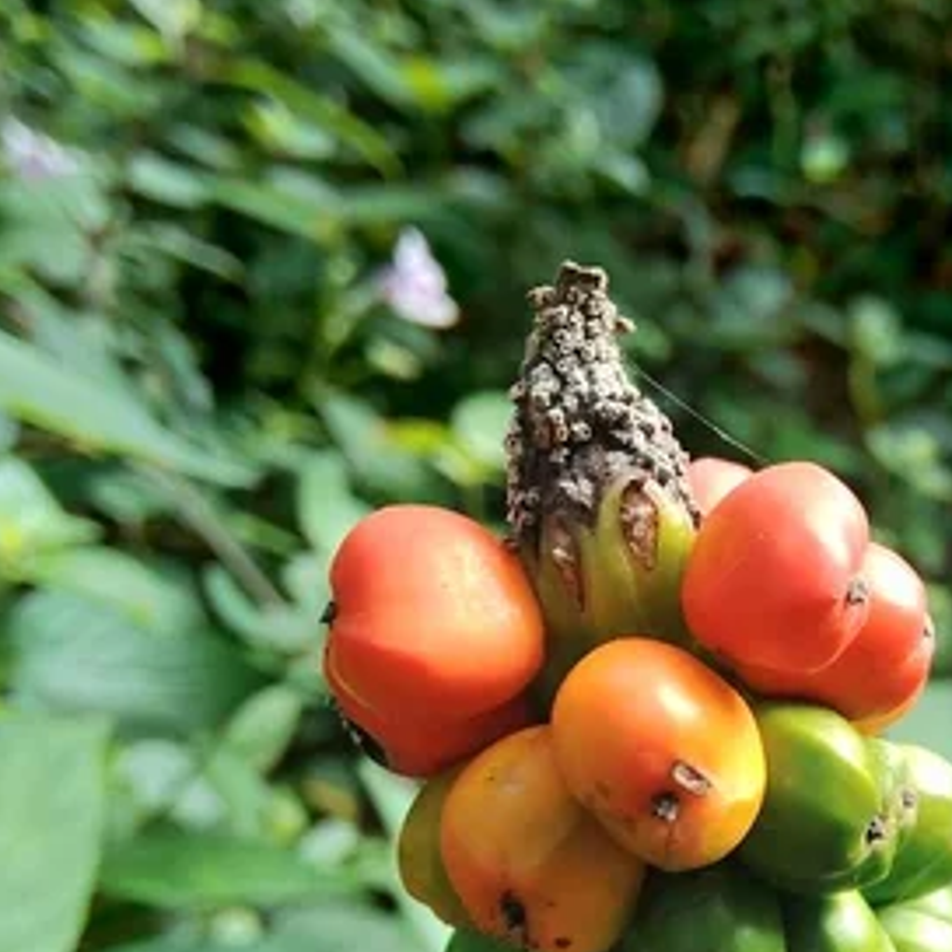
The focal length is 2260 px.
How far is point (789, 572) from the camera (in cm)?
13.6
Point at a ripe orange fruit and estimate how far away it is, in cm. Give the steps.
Location: (659, 750)
Endpoints: (589, 652), (729, 852)
Apparent size = √((729 − 589)² + (852 − 652)²) = 244 px
True size ≈ 1.5 cm
Distance = focal length × true size ÷ apparent size = 2260 × 1.5 ÷ 244 = 13.9 cm
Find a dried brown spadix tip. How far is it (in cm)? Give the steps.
Location: (593, 481)
Endpoints: (565, 264), (614, 635)
Apparent size = √((614 − 565)² + (635 − 264)²) = 374 px
True size ≈ 2.3 cm
Distance = focal length × true size ÷ apparent size = 2260 × 2.3 ÷ 374 = 13.9 cm
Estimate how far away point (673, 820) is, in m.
0.134
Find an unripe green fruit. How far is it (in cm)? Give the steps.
Location: (817, 803)
Endpoints: (810, 705), (820, 894)
Apparent size = √((820 − 810)² + (894 − 705)²) = 189 px
True size ≈ 1.2 cm
Distance = focal length × true size ÷ apparent size = 2260 × 1.2 ÷ 189 = 14.3 cm
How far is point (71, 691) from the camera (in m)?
0.249
